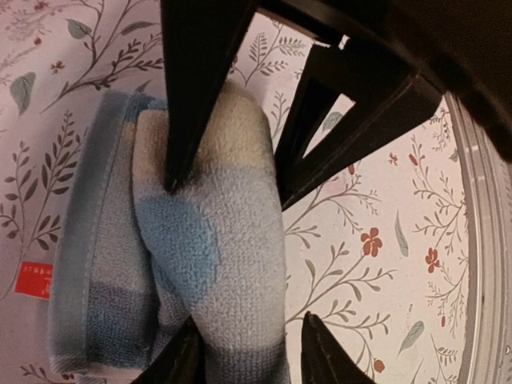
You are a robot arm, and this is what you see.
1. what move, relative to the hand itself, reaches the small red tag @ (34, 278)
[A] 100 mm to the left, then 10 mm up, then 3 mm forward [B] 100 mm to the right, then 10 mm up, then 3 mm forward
[A] 100 mm to the left, then 10 mm up, then 3 mm forward
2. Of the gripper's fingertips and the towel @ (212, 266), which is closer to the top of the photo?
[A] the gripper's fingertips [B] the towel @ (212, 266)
[B] the towel @ (212, 266)
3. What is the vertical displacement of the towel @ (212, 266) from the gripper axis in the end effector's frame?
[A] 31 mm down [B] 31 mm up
[B] 31 mm up
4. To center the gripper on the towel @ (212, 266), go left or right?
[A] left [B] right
[A] left
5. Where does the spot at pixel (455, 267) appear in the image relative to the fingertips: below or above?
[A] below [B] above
[B] above
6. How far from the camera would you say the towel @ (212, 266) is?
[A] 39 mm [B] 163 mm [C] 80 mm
[C] 80 mm
